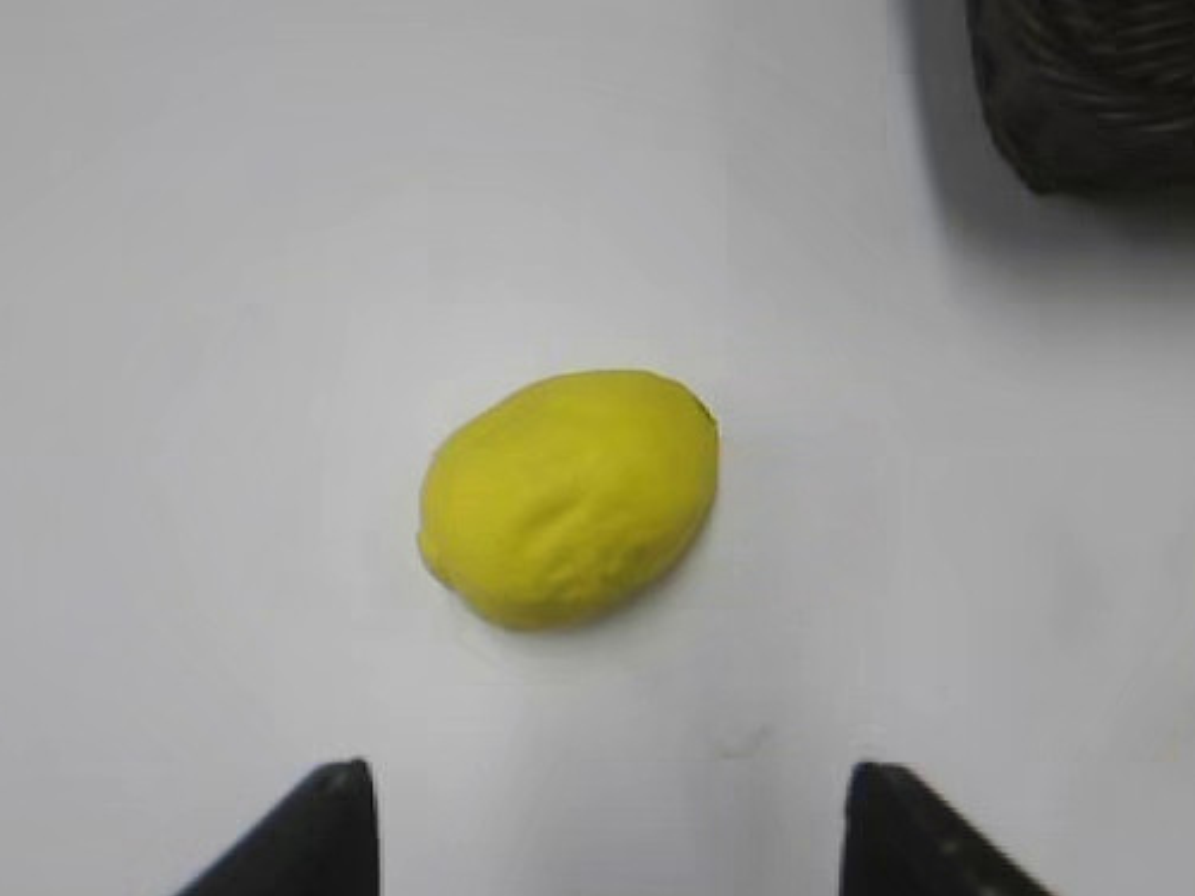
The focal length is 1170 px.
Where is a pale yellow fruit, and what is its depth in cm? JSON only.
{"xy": [570, 500], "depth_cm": 29.3}
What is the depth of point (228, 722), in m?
0.35
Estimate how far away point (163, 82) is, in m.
0.38
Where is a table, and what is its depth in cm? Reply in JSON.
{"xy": [103, 354], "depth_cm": 36.7}
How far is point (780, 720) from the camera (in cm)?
34.3
